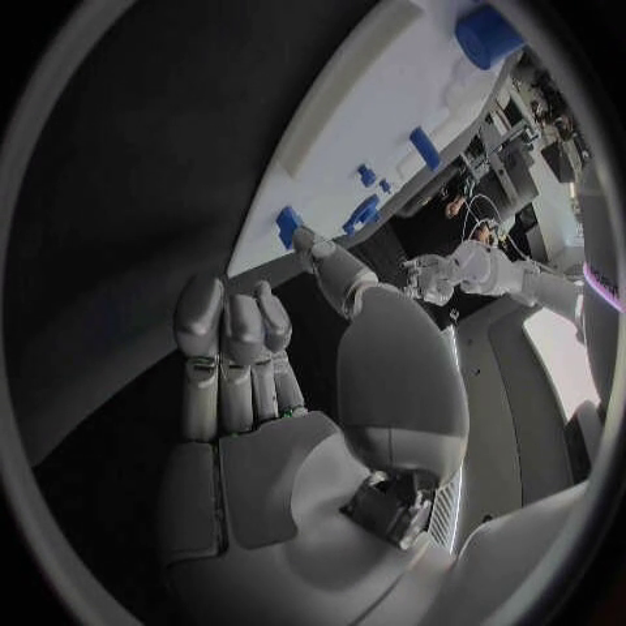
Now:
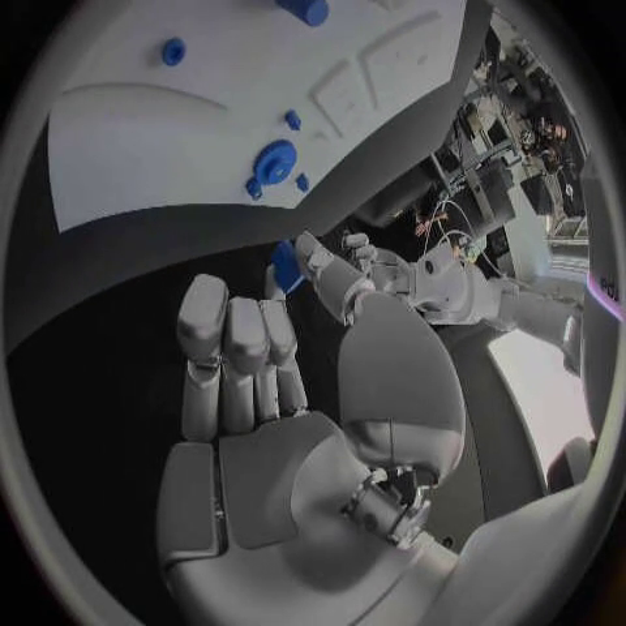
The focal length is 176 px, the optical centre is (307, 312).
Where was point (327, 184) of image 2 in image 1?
[382, 209]
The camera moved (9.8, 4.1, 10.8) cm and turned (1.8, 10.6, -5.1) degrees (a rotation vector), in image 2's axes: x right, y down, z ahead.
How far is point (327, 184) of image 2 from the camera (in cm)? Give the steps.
Match in image 1: (382, 209)
Lens distortion: too large to triangulate
Depth: about 37.8 cm
